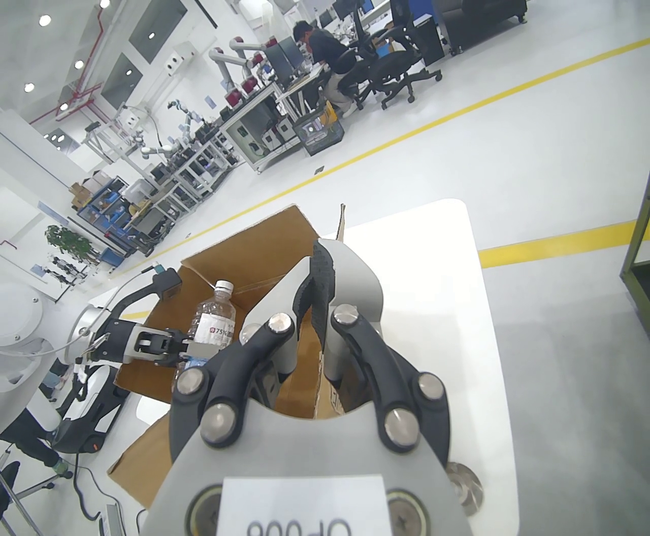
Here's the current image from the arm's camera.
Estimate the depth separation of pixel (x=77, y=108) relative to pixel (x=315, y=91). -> ~2.47 m
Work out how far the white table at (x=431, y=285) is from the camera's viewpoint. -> ~0.46 m
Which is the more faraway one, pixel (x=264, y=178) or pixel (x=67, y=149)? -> Pixel (x=67, y=149)
